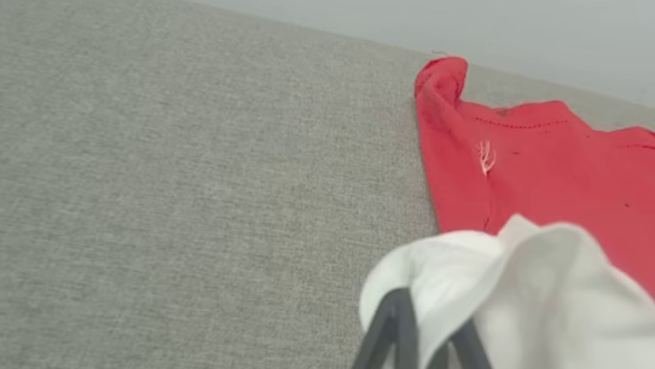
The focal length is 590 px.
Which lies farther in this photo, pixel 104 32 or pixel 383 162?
pixel 104 32

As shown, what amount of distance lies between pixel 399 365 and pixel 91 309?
13.3cm

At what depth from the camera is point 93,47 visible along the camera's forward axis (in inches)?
12.44

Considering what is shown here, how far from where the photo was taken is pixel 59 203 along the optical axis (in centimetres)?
22.1

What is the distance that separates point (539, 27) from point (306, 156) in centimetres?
36.1

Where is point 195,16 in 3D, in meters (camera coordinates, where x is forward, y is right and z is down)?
(0.371, -0.073, -0.094)

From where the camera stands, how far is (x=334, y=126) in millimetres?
289

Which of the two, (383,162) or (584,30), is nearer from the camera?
(383,162)

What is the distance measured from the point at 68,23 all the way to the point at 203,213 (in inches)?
6.48

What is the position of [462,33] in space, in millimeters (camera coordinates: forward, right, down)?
(546, 122, -138)

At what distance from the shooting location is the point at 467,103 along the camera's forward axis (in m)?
0.31

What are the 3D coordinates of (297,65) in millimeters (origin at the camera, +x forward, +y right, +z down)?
(337, -15, -63)

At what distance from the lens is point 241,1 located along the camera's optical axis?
0.55 metres

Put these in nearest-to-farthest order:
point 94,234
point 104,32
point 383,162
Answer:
point 94,234 < point 383,162 < point 104,32

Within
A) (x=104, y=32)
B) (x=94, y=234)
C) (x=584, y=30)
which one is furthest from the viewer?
(x=584, y=30)

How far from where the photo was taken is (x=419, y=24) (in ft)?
1.79

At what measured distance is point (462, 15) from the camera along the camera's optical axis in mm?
537

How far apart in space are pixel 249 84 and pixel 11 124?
10.3 centimetres

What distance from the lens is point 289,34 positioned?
0.37 meters

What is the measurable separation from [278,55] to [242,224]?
14.7 centimetres

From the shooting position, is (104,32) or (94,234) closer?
(94,234)

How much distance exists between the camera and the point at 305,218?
23.0 cm

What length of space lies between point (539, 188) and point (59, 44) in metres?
0.23
